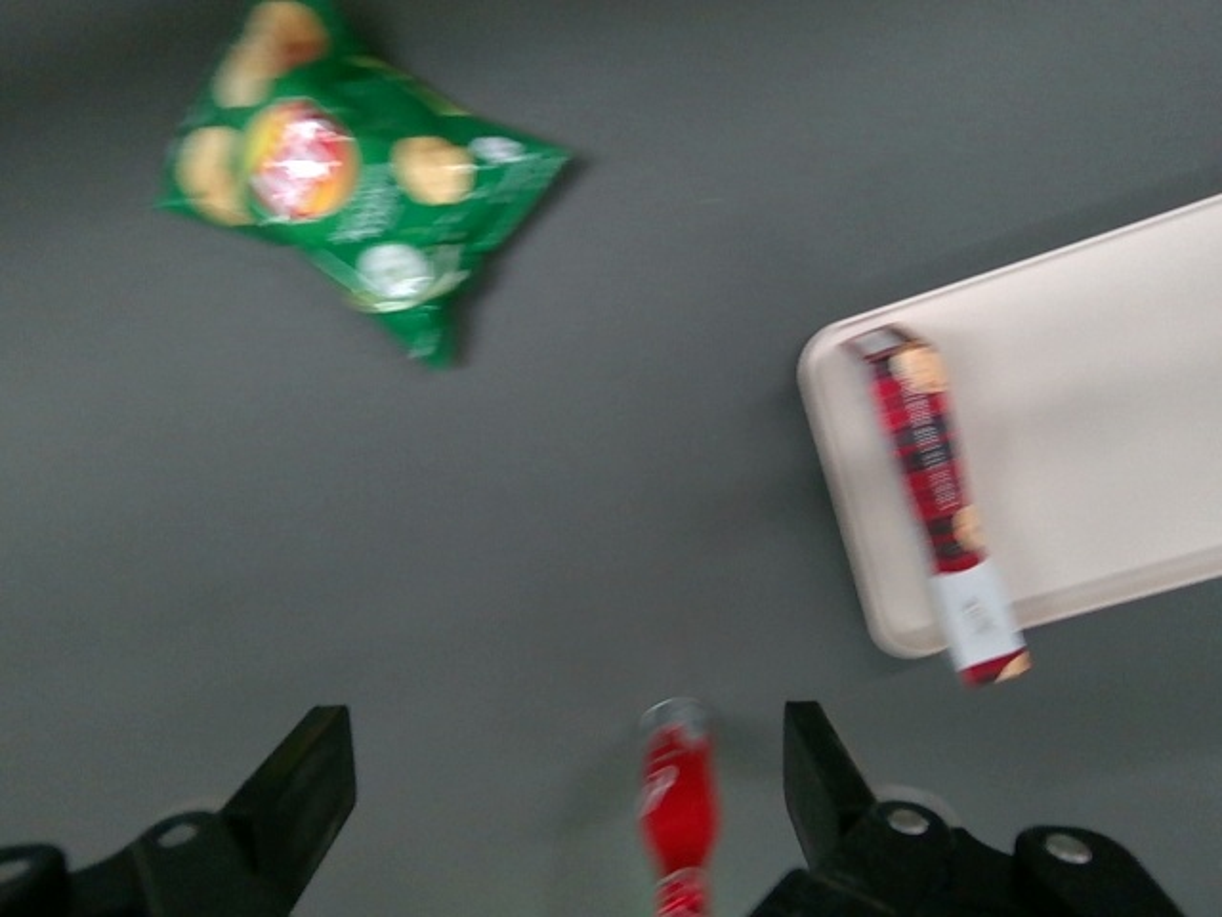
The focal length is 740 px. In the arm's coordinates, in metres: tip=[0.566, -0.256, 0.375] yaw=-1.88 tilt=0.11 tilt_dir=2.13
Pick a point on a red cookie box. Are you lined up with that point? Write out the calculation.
Red cookie box: pixel (930, 480)
Where the gripper would land: (634, 412)
Offset right in the image ~ 0.173 m
Offset up in the image ~ -0.022 m
Image right, in the arm's axes = (cos(yaw), sin(yaw)) = (cos(-1.88), sin(-1.88)) = (-0.304, -0.953)
Image up, in the arm's axes = (-sin(yaw), cos(yaw)) = (0.953, -0.304)
Move = offset right * image right + offset up * image up = 0.173 * (-0.304, -0.953) + (-0.022) * (0.953, -0.304) = (-0.074, -0.158) m
Target = tip + move = (0.566, -0.256) + (-0.074, -0.158) = (0.492, -0.414) m
Length of the move = sqrt((-0.074)**2 + (-0.158)**2) = 0.174 m
Lined up (within 0.02 m)? 0.174 >= 0.02, so no
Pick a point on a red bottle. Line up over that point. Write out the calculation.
Red bottle: pixel (673, 805)
Where the gripper would land: (634, 412)
Offset right in the image ~ 0.029 m
Offset up in the image ~ -0.228 m
Image right, in the arm's axes = (cos(yaw), sin(yaw)) = (cos(-1.88), sin(-1.88)) = (-0.304, -0.953)
Image up, in the arm's axes = (-sin(yaw), cos(yaw)) = (0.953, -0.304)
Move = offset right * image right + offset up * image up = 0.029 * (-0.304, -0.953) + (-0.228) * (0.953, -0.304) = (-0.226, 0.042) m
Target = tip + move = (0.566, -0.256) + (-0.226, 0.042) = (0.340, -0.214) m
Length of the move = sqrt((-0.226)**2 + 0.042**2) = 0.230 m
Lined up already (within 0.02 m)? 0.230 >= 0.02, so no
